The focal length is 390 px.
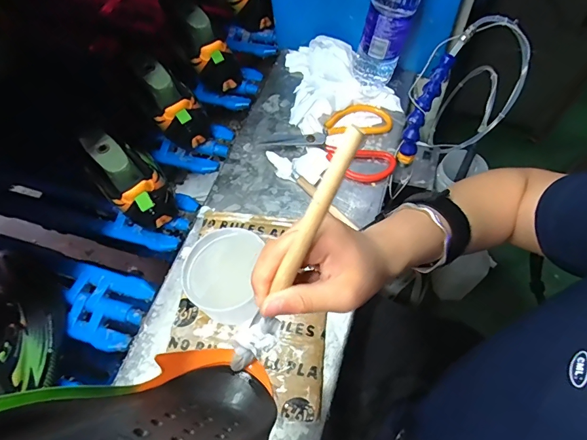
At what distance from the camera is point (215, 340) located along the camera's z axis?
44.7 centimetres

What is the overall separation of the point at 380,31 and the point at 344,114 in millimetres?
122

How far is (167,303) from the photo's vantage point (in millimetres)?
483

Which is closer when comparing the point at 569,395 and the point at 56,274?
the point at 569,395

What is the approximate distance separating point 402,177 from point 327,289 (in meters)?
0.420

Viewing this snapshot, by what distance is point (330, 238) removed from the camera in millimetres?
242

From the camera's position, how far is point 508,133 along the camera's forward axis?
1492 millimetres

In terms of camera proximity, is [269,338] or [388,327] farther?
[388,327]

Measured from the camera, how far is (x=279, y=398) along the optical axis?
1.342 ft

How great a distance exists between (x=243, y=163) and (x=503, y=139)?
1329 millimetres

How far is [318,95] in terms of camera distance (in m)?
0.576

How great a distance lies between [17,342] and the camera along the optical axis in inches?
17.38

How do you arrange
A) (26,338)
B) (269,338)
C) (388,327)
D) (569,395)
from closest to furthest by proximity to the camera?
(569,395)
(269,338)
(26,338)
(388,327)

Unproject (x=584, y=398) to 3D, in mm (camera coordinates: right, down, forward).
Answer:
(152, 93, 195)

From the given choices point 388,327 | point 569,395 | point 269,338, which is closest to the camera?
point 569,395

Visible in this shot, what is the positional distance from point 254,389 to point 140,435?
0.344ft

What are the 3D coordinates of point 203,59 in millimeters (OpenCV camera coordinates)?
(-142, -254, 621)

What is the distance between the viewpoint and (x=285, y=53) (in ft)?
2.235

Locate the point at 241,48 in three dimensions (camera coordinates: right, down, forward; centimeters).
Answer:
(-10.2, -33.9, 77.0)

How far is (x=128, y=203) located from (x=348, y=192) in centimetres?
28.7

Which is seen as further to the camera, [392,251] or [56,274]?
[56,274]

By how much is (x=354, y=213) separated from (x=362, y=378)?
224 mm

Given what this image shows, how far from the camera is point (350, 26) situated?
0.612 meters
